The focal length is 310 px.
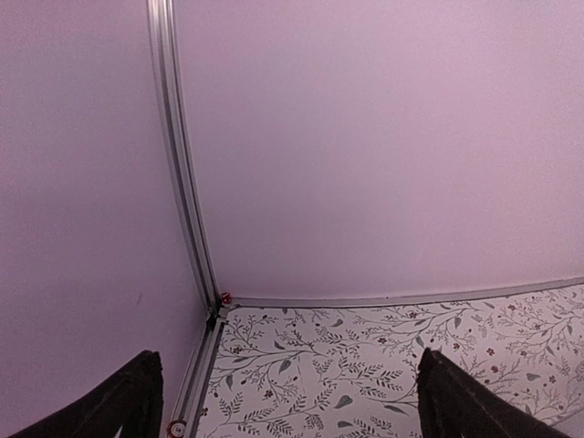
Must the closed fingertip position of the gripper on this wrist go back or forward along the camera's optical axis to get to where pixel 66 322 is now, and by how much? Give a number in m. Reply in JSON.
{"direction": "forward", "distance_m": 0.147}

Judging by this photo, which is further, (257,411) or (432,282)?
(432,282)

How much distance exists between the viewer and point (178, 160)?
1.596 feet

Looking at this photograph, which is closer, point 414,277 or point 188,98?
point 188,98

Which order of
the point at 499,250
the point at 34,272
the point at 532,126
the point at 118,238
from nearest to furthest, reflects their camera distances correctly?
1. the point at 34,272
2. the point at 118,238
3. the point at 532,126
4. the point at 499,250

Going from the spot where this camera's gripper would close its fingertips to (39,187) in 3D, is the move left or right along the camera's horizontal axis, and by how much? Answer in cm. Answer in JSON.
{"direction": "left", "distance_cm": 22.4}

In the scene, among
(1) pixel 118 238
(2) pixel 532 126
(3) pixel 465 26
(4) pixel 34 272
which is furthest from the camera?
(2) pixel 532 126

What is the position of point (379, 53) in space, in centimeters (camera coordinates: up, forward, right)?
(24.0, 40.8, 13.4)

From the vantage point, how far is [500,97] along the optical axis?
1.361 feet

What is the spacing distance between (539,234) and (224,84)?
696mm

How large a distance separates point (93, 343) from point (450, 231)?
59.6cm

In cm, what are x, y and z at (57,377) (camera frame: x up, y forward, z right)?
(-15.6, 21.3, -22.3)

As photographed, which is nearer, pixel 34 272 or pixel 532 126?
pixel 34 272

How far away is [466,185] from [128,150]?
1.788ft

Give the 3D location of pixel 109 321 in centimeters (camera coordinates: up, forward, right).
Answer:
(-12.8, 31.5, -21.4)

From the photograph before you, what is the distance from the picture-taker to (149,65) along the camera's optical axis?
15.32 inches

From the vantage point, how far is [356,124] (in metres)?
0.46

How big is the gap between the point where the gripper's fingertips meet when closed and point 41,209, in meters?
0.26

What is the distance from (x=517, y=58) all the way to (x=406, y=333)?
1.735 feet

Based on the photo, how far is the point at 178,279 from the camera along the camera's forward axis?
1.693 ft

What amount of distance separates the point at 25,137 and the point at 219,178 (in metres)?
0.34

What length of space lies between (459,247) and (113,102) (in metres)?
0.63

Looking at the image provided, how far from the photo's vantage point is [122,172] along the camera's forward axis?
35.2cm

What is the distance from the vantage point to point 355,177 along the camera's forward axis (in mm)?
505

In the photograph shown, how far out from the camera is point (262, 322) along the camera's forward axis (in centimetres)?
57.1

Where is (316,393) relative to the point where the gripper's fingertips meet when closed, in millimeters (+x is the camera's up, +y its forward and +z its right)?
(-227, 337, 42)

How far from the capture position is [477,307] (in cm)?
55.1
